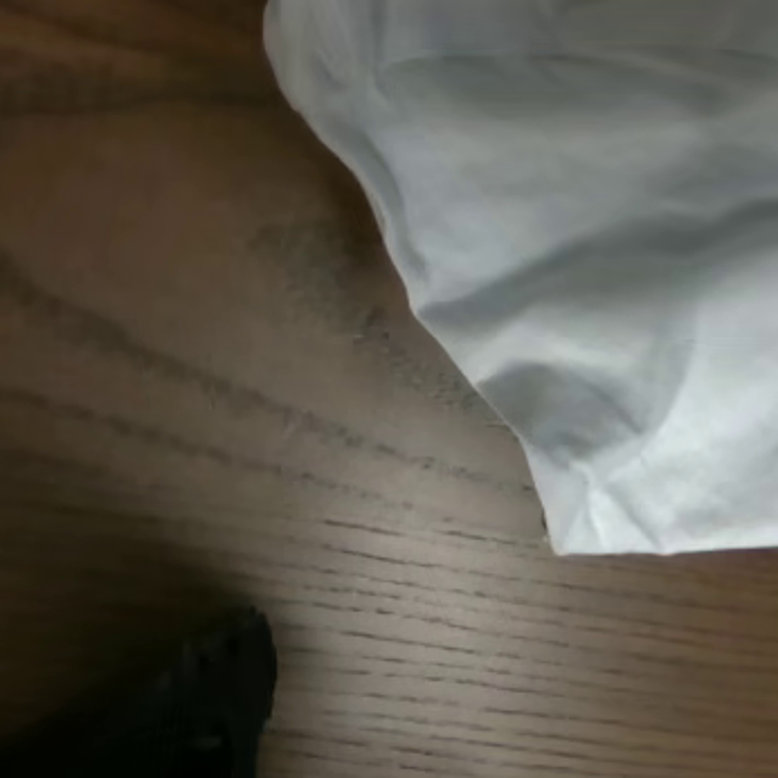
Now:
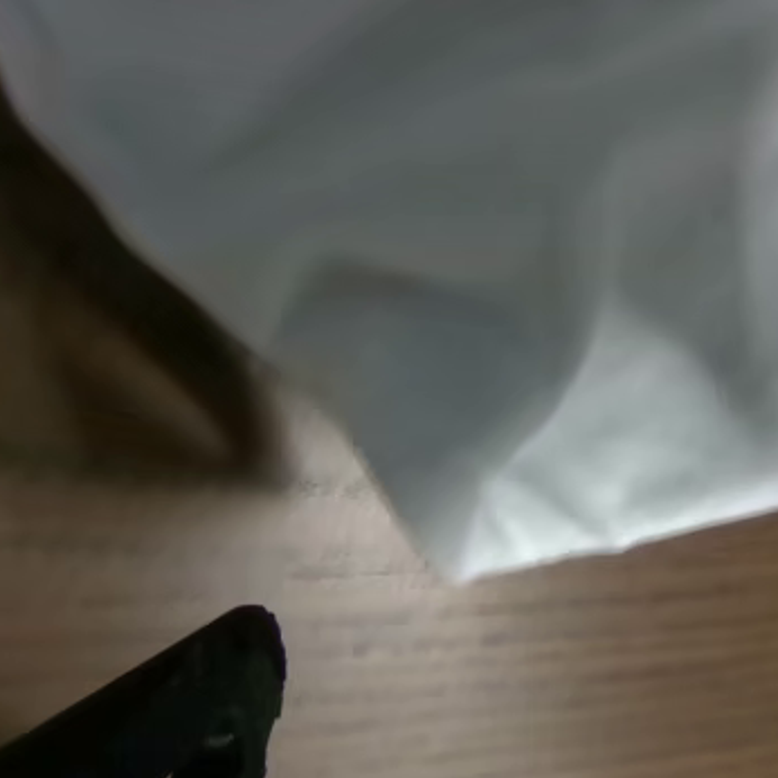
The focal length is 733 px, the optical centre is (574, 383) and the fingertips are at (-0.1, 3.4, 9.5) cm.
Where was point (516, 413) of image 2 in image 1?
[615, 452]
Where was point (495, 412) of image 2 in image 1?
[603, 449]
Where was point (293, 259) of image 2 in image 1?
[505, 340]
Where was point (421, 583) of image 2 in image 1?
[529, 555]
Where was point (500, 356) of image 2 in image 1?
[611, 416]
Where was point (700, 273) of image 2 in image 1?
[743, 383]
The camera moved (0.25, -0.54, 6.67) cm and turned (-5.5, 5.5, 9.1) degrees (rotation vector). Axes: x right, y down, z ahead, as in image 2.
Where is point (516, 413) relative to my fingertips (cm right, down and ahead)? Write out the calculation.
In image 1: (615, 452)
Lens distortion: small
Without the rotation = (615, 452) rotated by (5.5, -5.5, -9.1) degrees = (550, 380)
Shift in x = 550 - 516 = 34 px
Pixels from centre = 550 - 574 = -24 px
Depth = (focal length * move right - pixels from centre * move ahead) / shift = (733 * 0.25 - (-24) * 6.67) / 34 = (183.25 - (-160.08)) / 34 = 343.33 / 34 = 10.1 cm
Right of the camera = (x - centre x) * depth / focal length = (516 - 574) * 10.1 / 733 = -0.8 cm
Down from the camera = (y - centre y) * depth / focal length = (413 - 383) * 10.1 / 733 = 0.4 cm
Offset = (right, down, depth) - fingertips = (-0.8, 0.4, 10.1) - (-0.1, 3.4, 9.5) = (-0.7, -3.0, 0.6) cm
Between the fingers? no
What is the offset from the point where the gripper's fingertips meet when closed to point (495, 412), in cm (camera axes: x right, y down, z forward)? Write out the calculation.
In image 1: (603, 449)
Lens distortion: small
Without the rotation = (603, 449) rotated by (5.5, -5.5, -9.1) degrees = (537, 379)
Shift in x = 537 - 495 = 42 px
Pixels from centre = 537 - 574 = -37 px
Depth = (focal length * move right - pixels from centre * move ahead) / shift = (733 * 0.25 - (-37) * 6.67) / 42 = (183.25 - (-246.79)) / 42 = 430.04 / 42 = 10.2 cm
Right of the camera = (x - centre x) * depth / focal length = (495 - 574) * 10.2 / 733 = -1.1 cm
Down from the camera = (y - centre y) * depth / focal length = (412 - 383) * 10.2 / 733 = 0.4 cm
Offset = (right, down, depth) - fingertips = (-1.1, 0.4, 10.2) - (-0.1, 3.4, 9.5) = (-1.0, -3.0, 0.7) cm
Between the fingers? no
